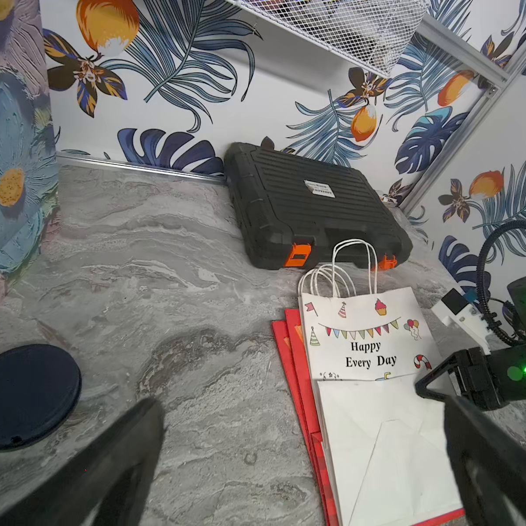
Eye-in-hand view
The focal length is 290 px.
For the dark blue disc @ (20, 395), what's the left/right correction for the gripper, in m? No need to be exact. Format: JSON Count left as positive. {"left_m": 0.24}
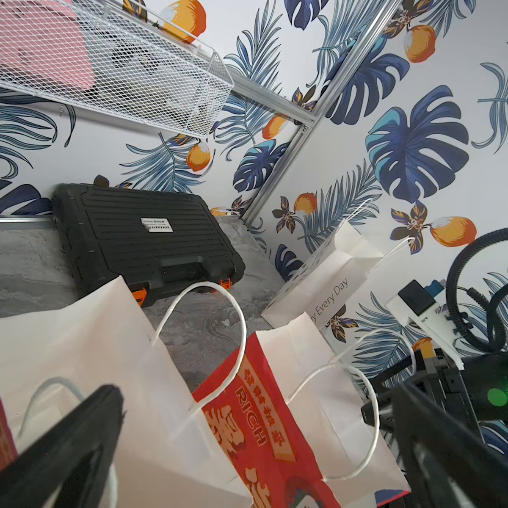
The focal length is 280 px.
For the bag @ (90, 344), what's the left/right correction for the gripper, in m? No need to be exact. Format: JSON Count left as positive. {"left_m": 0.17}
